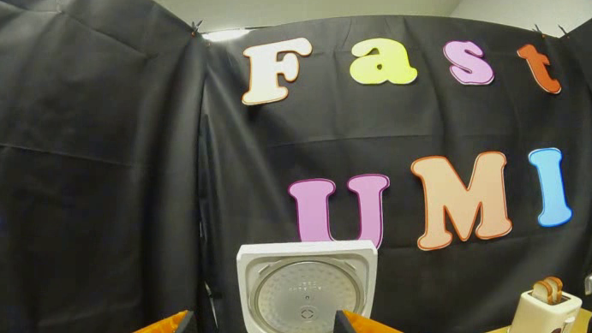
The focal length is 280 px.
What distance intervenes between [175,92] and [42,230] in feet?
2.224

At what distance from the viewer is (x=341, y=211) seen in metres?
0.785

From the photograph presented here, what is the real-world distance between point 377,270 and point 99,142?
2.656ft

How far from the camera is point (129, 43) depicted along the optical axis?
0.620 metres

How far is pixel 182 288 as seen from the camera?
0.672 m

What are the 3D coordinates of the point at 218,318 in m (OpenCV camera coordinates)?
(-0.258, 0.593, 0.777)

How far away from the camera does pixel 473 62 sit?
2.609 feet

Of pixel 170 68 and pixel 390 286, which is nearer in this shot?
pixel 390 286

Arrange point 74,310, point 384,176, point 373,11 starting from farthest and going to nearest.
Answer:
point 373,11 > point 384,176 > point 74,310

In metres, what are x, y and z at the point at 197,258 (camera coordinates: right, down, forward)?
(-0.303, 0.321, 0.764)

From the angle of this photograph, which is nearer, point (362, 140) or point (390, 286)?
point (390, 286)

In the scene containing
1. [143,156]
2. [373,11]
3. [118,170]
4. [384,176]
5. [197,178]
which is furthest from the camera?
[373,11]

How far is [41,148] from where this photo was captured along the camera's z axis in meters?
0.343

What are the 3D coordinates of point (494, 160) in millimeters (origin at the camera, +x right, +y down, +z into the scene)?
(621, -40, 690)

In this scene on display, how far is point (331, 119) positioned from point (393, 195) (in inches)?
13.14

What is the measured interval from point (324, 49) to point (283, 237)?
0.785 meters

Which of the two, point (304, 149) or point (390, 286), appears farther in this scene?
point (304, 149)

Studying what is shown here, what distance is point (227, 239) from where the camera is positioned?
32.80 inches

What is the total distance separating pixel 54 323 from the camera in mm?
270

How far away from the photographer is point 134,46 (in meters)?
0.640

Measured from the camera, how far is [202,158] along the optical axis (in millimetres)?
885

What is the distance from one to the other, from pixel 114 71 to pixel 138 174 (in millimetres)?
322

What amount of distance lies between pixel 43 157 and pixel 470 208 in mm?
1044
